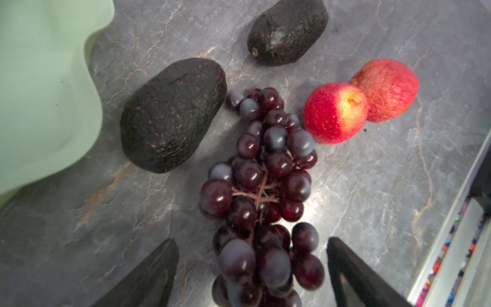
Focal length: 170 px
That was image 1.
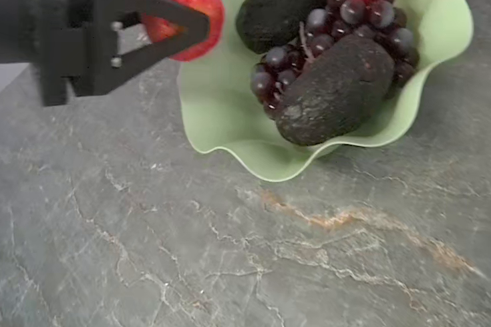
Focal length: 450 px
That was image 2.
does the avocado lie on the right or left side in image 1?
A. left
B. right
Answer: A
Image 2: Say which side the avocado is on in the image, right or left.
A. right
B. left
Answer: A
